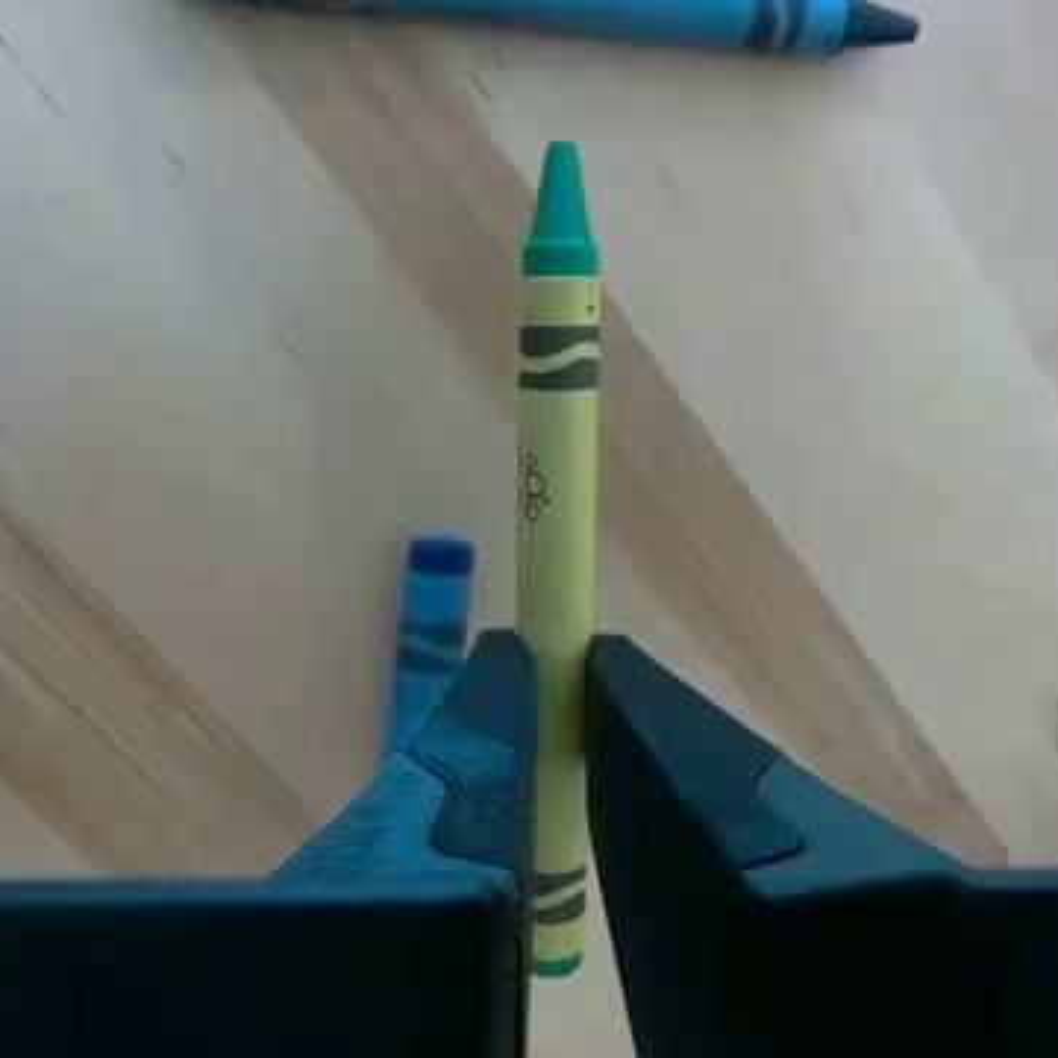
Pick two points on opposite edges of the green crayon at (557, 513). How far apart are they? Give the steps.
Physical span ≈ 8.8 cm
Edges: (553, 977), (561, 142)
Span in the image = √((561 − 553)² + (977 − 142)²) = 835 px
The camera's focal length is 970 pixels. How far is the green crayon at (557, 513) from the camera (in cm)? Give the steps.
Depth = focal length × physical span ÷ span in the image = 970 × 8.8 ÷ 835 = 10.2 cm
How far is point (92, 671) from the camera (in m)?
0.121
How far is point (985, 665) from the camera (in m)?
0.138
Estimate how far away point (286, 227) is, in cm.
11.7
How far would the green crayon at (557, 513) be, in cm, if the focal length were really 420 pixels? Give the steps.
Depth = focal length × physical span ÷ span in the image = 420 × 8.8 ÷ 835 = 4.4 cm
